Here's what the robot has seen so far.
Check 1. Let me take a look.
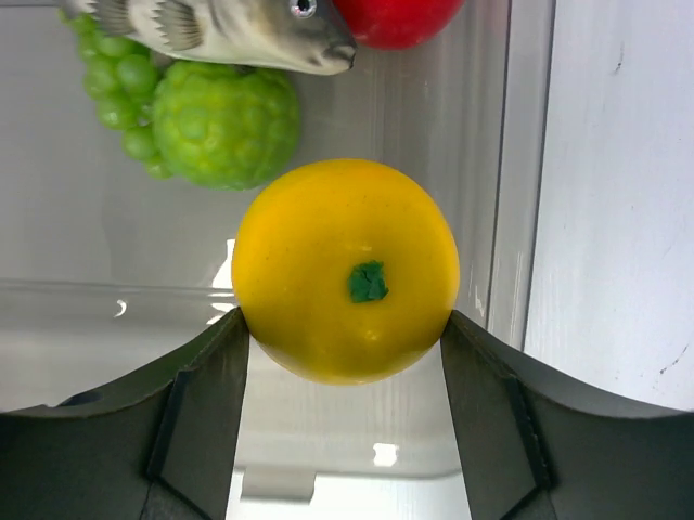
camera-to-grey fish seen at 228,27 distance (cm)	17.2
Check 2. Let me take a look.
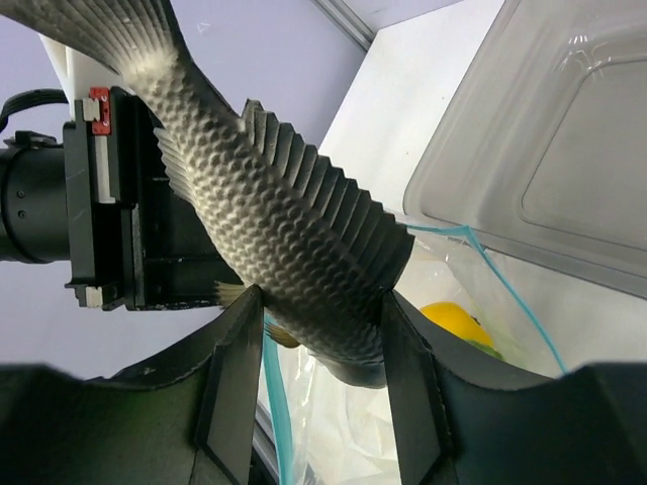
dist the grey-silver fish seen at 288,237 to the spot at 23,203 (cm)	13.2
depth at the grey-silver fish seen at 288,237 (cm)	12.9
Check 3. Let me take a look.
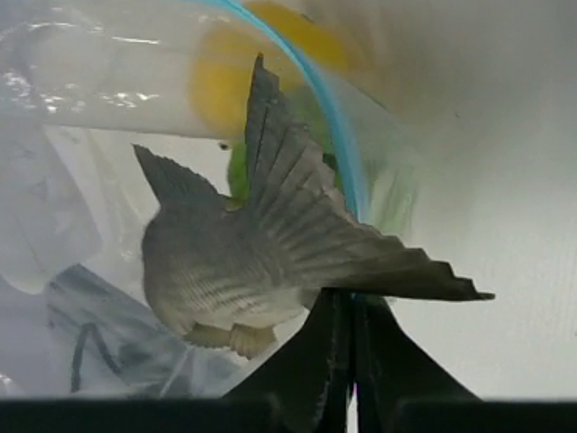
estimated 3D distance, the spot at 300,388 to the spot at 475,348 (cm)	23.6
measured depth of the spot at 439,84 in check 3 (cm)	27.9
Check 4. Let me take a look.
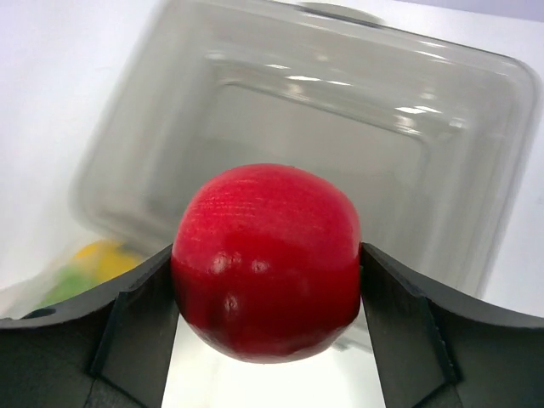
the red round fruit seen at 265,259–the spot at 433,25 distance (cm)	45.7
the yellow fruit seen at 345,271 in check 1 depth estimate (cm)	11.9
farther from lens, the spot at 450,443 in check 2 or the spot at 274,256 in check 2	spot at 274,256 in check 2
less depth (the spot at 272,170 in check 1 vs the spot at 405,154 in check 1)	spot at 272,170 in check 1
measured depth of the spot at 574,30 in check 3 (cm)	22.5
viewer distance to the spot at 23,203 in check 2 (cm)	17.5
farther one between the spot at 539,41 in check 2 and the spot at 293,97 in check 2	spot at 293,97 in check 2
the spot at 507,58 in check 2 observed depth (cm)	42.8
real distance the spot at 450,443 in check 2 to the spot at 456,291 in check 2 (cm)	37.4
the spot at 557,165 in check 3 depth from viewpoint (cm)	24.2
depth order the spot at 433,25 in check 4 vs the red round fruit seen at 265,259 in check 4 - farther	spot at 433,25 in check 4
